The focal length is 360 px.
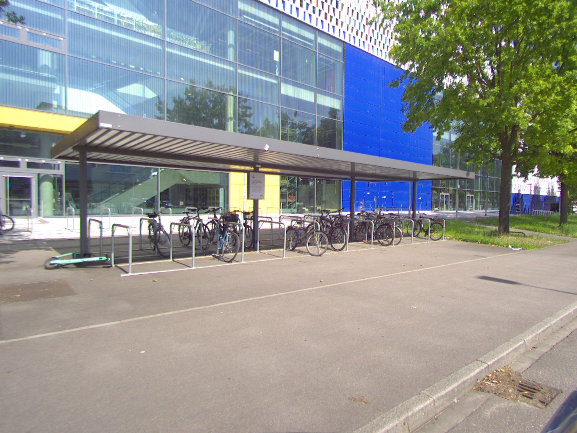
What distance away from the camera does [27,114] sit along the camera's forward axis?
57.9 feet

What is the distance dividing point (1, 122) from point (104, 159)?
11.4 metres

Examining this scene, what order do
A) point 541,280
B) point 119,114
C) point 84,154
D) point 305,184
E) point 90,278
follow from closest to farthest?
point 119,114
point 90,278
point 541,280
point 84,154
point 305,184

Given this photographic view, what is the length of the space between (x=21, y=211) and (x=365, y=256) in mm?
18047

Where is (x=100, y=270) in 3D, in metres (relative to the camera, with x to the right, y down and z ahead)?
(-3.53, 0.97, 6.86)

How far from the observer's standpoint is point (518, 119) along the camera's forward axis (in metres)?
12.2

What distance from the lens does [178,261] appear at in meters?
8.03

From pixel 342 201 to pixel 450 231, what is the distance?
17.1 metres

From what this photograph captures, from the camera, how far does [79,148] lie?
725 centimetres

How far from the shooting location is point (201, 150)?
8.41m

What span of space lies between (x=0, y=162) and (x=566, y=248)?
2516 centimetres

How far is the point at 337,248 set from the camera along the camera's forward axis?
427 inches

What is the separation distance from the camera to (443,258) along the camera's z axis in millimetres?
9592

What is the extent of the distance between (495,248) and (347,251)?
5910mm

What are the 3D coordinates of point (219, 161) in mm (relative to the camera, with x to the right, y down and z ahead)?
(-1765, -1358, 9277)

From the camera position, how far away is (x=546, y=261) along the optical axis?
9.85 metres

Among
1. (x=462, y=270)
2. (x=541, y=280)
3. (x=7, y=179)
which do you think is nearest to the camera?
(x=541, y=280)

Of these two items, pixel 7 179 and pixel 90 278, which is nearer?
pixel 90 278

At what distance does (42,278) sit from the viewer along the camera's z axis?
6.12m

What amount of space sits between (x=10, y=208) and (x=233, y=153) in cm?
1605

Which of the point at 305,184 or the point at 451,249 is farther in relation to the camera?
the point at 305,184

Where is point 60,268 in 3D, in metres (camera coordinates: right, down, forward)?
(-4.36, 0.96, 6.99)

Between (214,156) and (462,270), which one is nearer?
(462,270)
